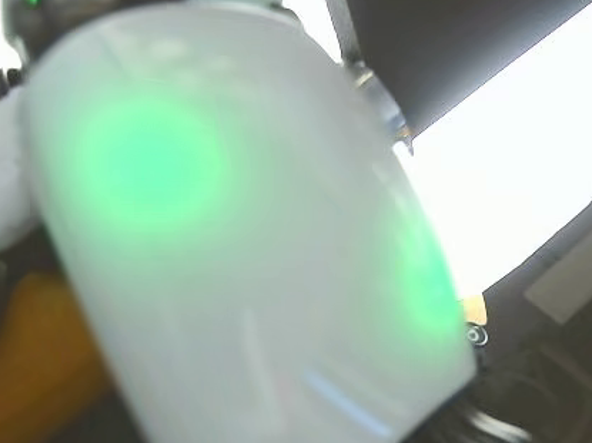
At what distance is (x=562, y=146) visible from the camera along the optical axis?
21.90 inches

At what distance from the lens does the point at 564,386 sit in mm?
1679

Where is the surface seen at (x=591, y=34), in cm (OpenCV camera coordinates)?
(28.9, -18.3, 46.0)

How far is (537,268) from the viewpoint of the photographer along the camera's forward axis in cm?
182.8

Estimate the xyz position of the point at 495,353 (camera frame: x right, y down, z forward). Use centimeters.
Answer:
(80.8, 53.4, 181.9)

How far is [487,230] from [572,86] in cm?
18.5

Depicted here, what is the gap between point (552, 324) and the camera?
1.78 metres

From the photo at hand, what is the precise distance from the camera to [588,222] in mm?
1757

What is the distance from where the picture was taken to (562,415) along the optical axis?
64.45 inches

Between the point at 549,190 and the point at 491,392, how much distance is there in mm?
1442

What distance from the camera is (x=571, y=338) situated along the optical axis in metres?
1.74

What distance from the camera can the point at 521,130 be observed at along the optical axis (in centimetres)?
49.7

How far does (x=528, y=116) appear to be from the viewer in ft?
1.60

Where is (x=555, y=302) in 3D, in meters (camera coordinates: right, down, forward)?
(0.977, 0.303, 1.692)
